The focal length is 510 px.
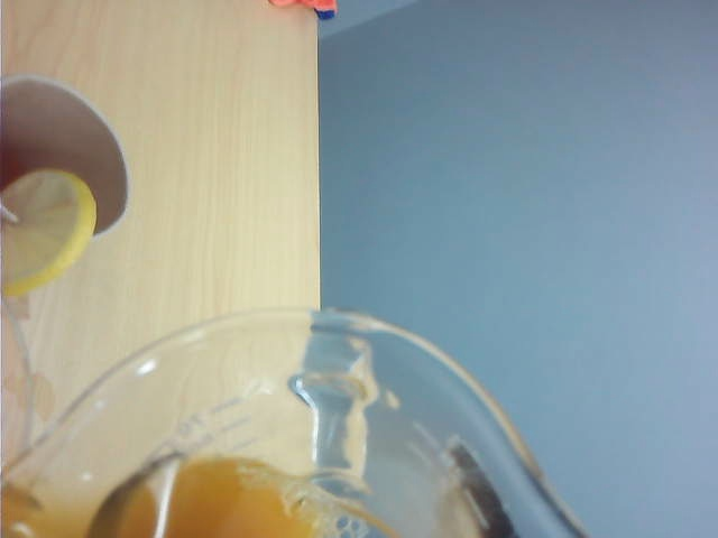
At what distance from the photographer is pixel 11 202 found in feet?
0.698

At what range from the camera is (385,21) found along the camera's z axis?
228.0 centimetres

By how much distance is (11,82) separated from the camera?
0.210 meters

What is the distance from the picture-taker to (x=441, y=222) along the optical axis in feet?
5.662

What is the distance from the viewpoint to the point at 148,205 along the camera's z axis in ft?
1.300

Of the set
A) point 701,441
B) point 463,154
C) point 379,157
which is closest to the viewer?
point 701,441

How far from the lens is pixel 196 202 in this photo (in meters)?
0.450

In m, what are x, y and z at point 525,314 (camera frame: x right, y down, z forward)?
(0.451, 0.133, 1.440)

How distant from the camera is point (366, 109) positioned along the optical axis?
213.0 cm

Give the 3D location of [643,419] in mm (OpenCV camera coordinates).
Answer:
(657, 361, 1213)

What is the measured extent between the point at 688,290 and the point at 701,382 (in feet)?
0.741

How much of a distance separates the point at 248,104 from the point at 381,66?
176.8 cm

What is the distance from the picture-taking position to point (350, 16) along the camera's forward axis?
7.760ft

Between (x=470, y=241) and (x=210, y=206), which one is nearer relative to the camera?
(x=210, y=206)

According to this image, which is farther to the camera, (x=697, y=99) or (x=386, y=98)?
(x=386, y=98)

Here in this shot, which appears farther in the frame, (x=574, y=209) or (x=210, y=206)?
(x=574, y=209)

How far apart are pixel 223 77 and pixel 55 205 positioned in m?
0.359

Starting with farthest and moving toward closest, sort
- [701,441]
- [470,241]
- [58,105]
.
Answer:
1. [470,241]
2. [701,441]
3. [58,105]

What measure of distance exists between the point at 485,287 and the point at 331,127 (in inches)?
41.99

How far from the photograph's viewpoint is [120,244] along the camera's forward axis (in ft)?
1.198

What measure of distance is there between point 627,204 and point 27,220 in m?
1.497

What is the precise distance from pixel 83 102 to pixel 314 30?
0.611 m

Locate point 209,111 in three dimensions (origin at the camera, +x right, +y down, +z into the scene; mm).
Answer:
(-150, -150, 492)
